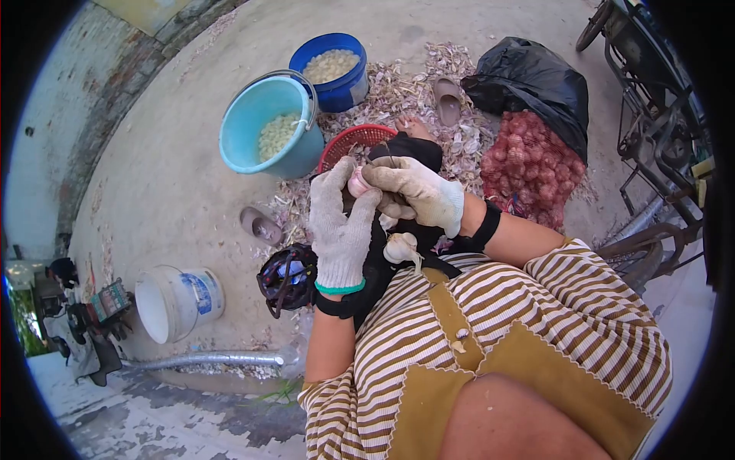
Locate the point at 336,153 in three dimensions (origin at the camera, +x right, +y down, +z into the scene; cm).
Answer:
(-9.3, -28.1, 80.4)

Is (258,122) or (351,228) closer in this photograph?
(351,228)

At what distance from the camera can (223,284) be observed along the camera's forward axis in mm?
929

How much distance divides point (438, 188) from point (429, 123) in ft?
2.179

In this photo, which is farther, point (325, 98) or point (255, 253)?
point (255, 253)

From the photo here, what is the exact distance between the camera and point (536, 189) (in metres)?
0.626

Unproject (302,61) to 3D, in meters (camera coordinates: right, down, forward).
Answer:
(-0.213, -0.605, 0.653)

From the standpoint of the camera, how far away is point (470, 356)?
0.169 meters

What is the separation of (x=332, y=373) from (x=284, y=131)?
808mm

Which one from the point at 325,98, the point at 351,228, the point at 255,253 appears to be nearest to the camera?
the point at 351,228

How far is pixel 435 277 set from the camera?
1.068 feet

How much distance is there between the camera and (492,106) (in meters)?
0.655

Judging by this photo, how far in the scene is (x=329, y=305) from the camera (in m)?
0.289

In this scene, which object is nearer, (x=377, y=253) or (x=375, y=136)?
(x=377, y=253)

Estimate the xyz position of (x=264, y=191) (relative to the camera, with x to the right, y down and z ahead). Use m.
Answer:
(-0.402, -0.172, 0.904)

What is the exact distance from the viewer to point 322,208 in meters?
0.252

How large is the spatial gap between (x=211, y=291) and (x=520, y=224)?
1089mm

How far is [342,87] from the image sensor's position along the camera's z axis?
0.664 m

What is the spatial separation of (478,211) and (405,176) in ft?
0.337

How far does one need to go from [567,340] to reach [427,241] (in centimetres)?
28.9

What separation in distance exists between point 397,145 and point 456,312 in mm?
360

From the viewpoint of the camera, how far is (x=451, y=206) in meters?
0.266

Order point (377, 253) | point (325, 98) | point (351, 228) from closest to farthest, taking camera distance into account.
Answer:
1. point (351, 228)
2. point (377, 253)
3. point (325, 98)
